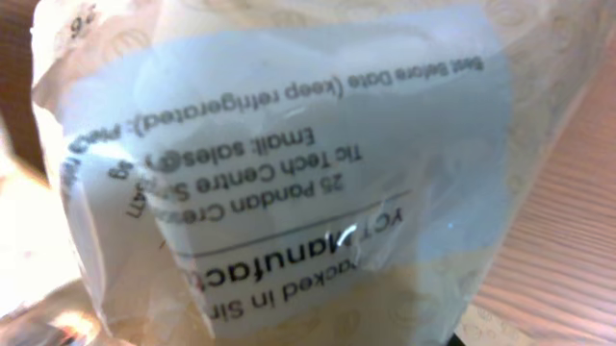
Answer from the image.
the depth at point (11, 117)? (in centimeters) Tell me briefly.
From the viewpoint of this photo, point (11, 117) is 16.7 centimeters away.
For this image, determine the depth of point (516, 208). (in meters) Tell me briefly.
The distance between the lens and point (516, 208) is 0.180 meters.
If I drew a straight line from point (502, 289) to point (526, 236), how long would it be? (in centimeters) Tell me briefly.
In the real scene, point (502, 289) and point (526, 236) are separated by 4.0 centimeters, point to point.
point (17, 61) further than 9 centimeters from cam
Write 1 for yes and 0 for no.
1
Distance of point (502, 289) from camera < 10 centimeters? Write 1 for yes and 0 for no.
0
